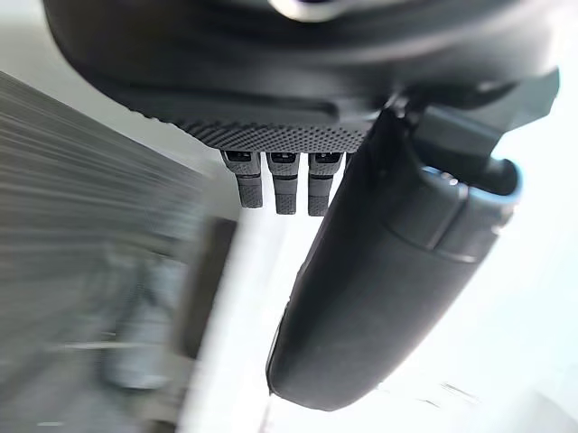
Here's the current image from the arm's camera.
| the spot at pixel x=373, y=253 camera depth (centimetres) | 5.0 |
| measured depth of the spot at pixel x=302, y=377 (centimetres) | 7.4 |
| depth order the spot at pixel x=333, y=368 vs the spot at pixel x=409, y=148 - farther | spot at pixel x=333, y=368 |
